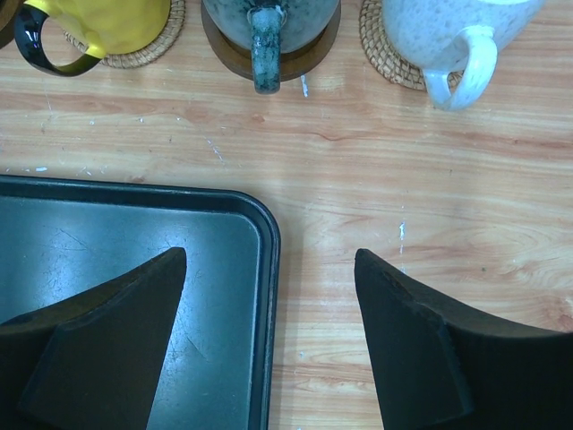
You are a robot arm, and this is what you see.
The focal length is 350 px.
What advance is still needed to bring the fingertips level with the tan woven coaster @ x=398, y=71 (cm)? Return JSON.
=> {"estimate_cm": 18.1}
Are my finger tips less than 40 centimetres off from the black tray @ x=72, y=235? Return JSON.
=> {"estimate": true}
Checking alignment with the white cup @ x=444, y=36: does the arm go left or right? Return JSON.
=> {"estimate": "right"}
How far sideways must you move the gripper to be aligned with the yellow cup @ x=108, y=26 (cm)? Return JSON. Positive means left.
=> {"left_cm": 10.8}
